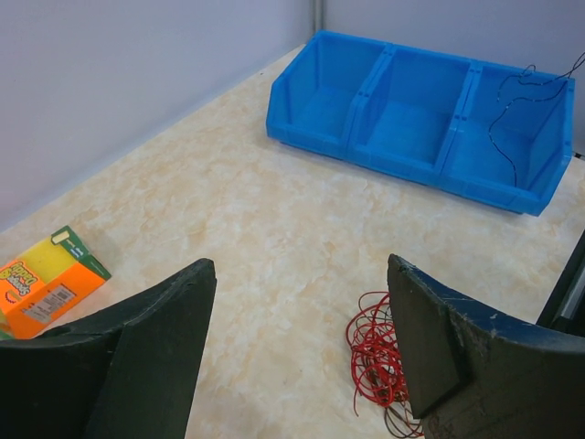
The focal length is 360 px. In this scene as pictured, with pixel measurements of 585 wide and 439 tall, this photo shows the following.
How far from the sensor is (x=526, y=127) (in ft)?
2.121

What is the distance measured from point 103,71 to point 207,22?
0.224m

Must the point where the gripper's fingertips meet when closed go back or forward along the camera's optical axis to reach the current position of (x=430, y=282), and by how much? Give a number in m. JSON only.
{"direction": "back", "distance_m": 0.036}

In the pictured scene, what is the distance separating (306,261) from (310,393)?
17.9 cm

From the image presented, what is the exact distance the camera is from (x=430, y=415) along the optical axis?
0.099 meters

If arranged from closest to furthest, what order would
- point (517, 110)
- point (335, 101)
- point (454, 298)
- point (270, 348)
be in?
point (454, 298)
point (270, 348)
point (517, 110)
point (335, 101)

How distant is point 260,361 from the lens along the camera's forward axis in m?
0.443

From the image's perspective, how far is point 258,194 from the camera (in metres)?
0.605

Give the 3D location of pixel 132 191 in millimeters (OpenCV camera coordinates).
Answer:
(-287, -50, 621)

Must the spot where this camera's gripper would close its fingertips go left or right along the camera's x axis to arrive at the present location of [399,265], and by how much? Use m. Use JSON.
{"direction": "right", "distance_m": 0.037}

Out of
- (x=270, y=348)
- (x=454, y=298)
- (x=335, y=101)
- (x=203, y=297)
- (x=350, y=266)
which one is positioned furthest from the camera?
(x=335, y=101)

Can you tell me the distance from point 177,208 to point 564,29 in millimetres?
710

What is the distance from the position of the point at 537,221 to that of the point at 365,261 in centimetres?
28.2

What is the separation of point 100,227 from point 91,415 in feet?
1.919

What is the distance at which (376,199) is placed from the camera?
23.13 inches

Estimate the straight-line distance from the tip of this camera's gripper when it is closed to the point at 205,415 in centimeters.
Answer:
35.0

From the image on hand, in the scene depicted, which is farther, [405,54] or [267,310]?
[405,54]

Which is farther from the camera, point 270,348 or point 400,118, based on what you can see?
point 400,118

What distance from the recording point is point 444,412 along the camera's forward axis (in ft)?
0.293

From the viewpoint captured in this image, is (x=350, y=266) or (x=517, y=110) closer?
(x=350, y=266)

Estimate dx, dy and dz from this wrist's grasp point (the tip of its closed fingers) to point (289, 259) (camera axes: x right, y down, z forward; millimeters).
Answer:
(-13, 39, 379)

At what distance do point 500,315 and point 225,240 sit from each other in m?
0.491

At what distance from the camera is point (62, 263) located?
460 millimetres

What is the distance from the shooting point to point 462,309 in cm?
8.9

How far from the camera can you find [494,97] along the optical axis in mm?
640

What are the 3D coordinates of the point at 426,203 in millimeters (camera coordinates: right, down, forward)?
(210, -27, 579)

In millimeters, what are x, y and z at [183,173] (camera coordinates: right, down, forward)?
(-205, -84, 642)
